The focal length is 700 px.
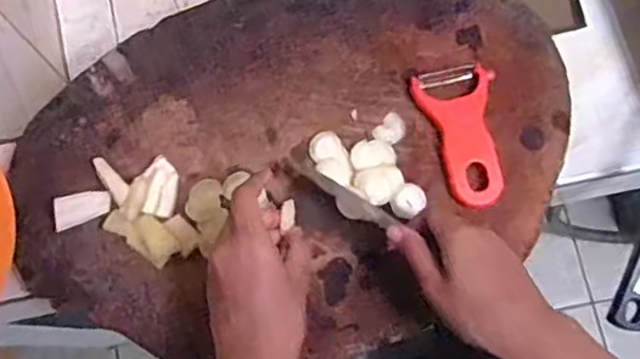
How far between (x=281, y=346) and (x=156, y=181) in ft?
0.609

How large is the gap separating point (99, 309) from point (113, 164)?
0.111m

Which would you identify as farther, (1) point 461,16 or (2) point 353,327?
(1) point 461,16

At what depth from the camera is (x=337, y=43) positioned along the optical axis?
573mm

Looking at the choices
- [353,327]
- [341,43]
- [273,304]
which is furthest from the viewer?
[341,43]

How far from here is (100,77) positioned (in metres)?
0.564

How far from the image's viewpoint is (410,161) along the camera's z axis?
548mm

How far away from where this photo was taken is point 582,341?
1.387 ft

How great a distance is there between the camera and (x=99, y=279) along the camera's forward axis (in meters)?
0.518

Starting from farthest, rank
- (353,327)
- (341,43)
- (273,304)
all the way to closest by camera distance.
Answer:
(341,43) → (353,327) → (273,304)

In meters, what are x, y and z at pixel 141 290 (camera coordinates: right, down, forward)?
(-0.134, 0.083, 0.518)

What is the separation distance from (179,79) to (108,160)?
88 mm

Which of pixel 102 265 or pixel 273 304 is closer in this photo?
pixel 273 304

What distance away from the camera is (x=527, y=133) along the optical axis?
1.820 feet

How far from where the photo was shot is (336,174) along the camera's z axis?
53.8cm

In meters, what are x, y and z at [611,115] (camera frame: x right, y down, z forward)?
(0.238, -0.053, 0.573)

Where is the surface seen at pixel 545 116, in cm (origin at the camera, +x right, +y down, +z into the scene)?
(18.0, -5.1, 56.0)

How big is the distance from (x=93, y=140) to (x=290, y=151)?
156 millimetres

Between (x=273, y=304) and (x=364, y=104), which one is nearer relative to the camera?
(x=273, y=304)

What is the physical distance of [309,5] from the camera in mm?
582

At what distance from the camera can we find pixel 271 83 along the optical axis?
0.566 m

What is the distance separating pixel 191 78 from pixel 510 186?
26.9 cm

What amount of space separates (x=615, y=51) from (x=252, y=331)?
39.1cm
